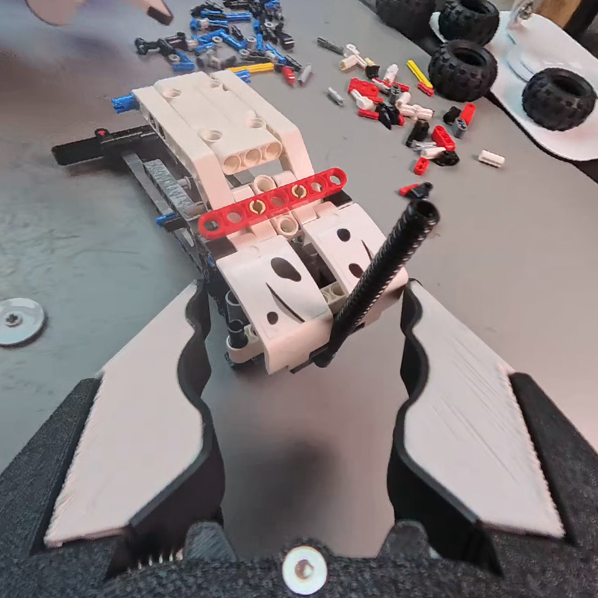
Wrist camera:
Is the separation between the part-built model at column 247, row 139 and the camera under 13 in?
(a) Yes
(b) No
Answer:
a
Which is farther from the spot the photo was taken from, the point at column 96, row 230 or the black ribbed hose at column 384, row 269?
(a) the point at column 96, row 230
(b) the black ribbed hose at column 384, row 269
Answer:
a
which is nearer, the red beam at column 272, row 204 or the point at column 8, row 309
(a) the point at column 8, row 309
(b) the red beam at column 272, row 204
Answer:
b
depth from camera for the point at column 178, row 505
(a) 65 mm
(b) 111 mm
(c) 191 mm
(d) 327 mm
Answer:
a
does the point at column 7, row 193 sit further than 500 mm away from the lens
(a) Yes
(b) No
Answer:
b
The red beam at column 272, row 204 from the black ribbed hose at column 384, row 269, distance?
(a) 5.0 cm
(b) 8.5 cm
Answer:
a
